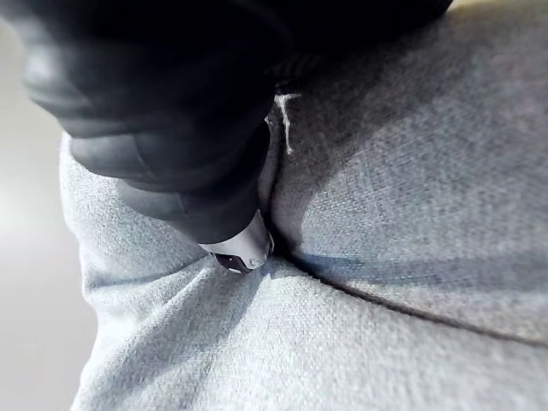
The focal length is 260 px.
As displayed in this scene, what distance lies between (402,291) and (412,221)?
2.1cm

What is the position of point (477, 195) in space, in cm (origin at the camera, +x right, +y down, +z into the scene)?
(4.9, -0.5, 6.0)

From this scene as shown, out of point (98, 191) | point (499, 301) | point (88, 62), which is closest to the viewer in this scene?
point (88, 62)

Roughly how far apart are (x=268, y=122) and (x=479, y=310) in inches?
2.93

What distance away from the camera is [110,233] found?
0.326 ft

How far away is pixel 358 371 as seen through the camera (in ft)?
0.223

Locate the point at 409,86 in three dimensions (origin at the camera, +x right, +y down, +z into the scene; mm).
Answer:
(34, -31, 62)

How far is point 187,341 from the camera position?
0.094m

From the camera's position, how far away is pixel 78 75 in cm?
4.1

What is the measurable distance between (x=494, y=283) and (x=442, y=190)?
26mm

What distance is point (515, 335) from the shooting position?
59 millimetres

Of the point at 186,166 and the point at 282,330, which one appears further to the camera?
the point at 282,330

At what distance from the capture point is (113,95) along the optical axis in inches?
1.73

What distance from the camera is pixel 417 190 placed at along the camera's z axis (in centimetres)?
6.5

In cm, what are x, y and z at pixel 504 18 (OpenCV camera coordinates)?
(5.0, -4.1, 5.2)

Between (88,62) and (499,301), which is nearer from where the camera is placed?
(88,62)

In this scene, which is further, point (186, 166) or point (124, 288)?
point (124, 288)

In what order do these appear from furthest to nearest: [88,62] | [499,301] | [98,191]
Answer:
[98,191]
[499,301]
[88,62]

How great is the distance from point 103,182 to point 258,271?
0.065 meters

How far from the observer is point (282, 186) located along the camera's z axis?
8.1 cm

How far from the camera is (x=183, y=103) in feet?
0.156

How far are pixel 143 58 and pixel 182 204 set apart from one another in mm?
34

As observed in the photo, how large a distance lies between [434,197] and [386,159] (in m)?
0.015
